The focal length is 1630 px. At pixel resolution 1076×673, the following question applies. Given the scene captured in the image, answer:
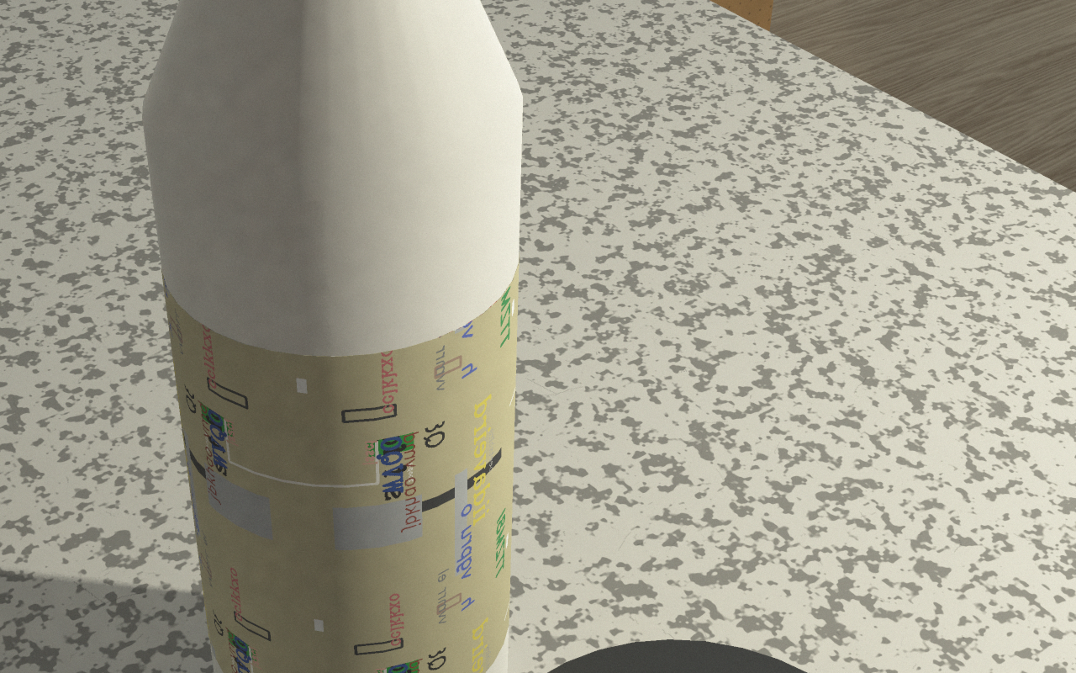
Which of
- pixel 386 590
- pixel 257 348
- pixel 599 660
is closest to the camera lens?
pixel 257 348

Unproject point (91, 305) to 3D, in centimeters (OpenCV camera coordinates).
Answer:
(-16.0, -1.1, 58.6)

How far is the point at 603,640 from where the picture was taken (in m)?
0.46

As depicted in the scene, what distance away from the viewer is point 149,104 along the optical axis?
0.32 metres

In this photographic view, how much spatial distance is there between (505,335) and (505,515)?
0.177 feet

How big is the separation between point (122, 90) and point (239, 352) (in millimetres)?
426

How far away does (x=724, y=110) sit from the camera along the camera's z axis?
0.72 m

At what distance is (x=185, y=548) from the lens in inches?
19.23

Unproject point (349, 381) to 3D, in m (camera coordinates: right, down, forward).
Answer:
(-0.037, 0.009, 0.323)

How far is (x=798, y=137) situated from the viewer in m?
0.70

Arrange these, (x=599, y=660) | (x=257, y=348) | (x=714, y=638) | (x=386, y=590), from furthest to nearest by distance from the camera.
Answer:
(x=714, y=638) → (x=599, y=660) → (x=386, y=590) → (x=257, y=348)

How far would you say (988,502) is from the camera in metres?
0.52

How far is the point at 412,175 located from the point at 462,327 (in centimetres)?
4.0

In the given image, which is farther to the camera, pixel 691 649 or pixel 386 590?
pixel 691 649

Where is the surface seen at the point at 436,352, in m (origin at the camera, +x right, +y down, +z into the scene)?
(-0.020, 0.003, 0.327)

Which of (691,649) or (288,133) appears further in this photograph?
(691,649)

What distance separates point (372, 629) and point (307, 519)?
3.6cm

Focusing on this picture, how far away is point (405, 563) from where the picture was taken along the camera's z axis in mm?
357

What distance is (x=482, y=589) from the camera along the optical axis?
381 mm

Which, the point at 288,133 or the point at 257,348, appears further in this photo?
the point at 257,348

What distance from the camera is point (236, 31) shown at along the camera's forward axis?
29.5 centimetres

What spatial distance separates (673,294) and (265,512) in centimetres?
28.2

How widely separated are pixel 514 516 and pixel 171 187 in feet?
0.72
